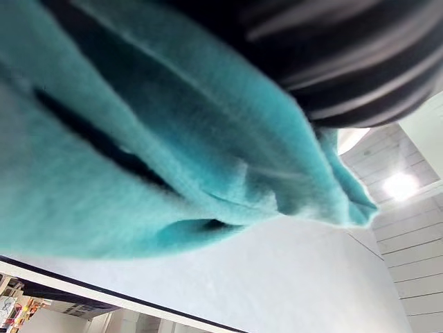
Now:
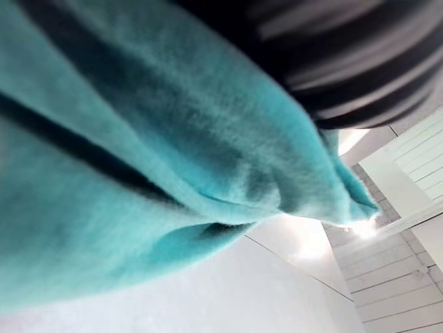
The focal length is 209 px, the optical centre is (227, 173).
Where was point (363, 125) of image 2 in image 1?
on the gripper
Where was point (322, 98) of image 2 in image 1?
on the gripper
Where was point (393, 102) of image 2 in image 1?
on the gripper
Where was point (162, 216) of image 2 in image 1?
moved
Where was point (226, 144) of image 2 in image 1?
moved
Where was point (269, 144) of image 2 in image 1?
moved
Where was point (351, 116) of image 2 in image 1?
on the gripper
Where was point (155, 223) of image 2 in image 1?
moved
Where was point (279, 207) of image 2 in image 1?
on the gripper
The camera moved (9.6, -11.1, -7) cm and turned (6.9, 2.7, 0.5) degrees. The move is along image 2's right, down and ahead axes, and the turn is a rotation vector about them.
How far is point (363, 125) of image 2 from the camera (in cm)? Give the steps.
In image 1: it moves with the camera, so can't triangulate
Estimated depth ≈ 6.7 cm
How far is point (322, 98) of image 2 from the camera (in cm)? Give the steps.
In image 1: it moves with the camera, so can't triangulate
Estimated depth ≈ 6.3 cm
